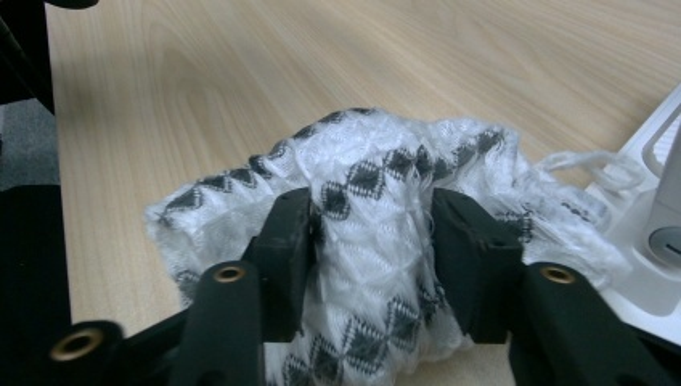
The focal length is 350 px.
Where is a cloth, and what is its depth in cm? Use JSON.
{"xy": [370, 156], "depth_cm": 8.8}
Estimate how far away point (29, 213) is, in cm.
20.4
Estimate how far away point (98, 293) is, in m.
0.12
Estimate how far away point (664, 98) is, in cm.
18.1
